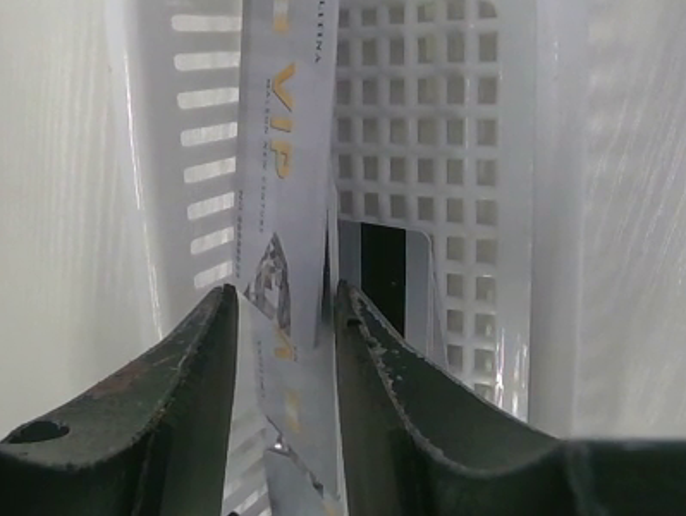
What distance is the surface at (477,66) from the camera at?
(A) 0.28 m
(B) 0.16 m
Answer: (B)
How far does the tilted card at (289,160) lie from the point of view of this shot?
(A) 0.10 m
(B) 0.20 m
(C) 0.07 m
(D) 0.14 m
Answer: (D)
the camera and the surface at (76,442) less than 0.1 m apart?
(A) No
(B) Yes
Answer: (B)
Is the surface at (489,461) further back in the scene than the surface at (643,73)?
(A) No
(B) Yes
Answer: (A)
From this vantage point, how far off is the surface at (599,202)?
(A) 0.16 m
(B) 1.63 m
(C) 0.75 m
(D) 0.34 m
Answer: (A)
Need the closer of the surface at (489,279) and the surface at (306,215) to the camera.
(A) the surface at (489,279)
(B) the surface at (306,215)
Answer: (B)
